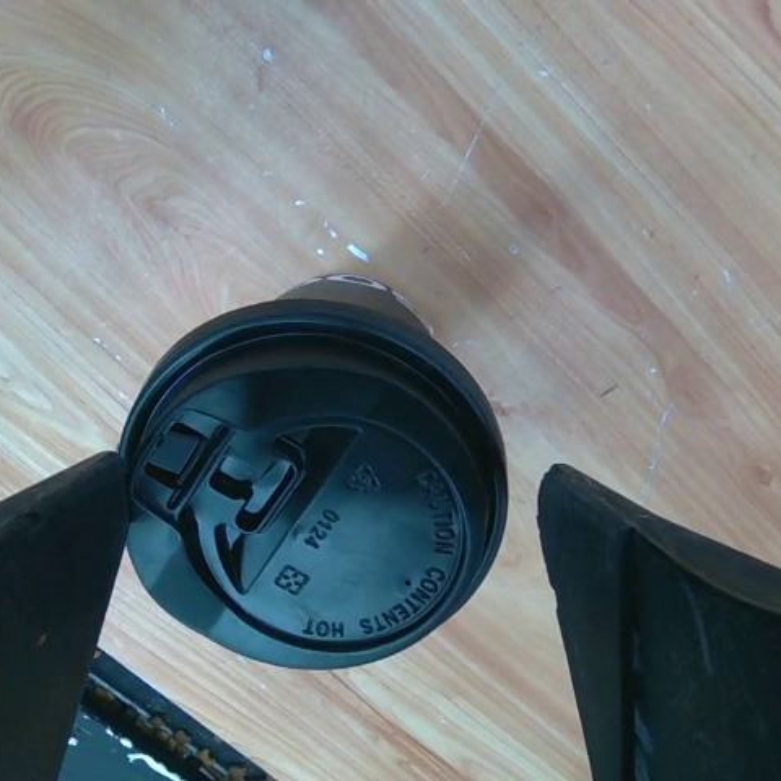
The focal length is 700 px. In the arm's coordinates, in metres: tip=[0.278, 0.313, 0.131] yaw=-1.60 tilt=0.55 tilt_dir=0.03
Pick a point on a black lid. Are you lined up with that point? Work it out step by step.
Black lid: pixel (311, 440)
Spot straight below the gripper: (331, 471)
Gap right in the image ≈ -0.003 m
Gap up in the image ≈ 0.012 m
Image right, in the arm's axes = (cos(yaw), sin(yaw)) = (cos(-1.60), sin(-1.60)) = (-0.029, -1.000)
Image up, in the arm's axes = (-sin(yaw), cos(yaw)) = (1.000, -0.029)
Move = gap right * image right + gap up * image up = -0.003 * (-0.029, -1.000) + 0.012 * (1.000, -0.029) = (0.012, 0.003) m
Goal = tip + move = (0.278, 0.313) + (0.012, 0.003) = (0.290, 0.316) m
Distance to move = sqrt(0.012^2 + 0.003^2) = 0.012 m
Lined up (within 0.02 m)? 0.012 < 0.02, so yes
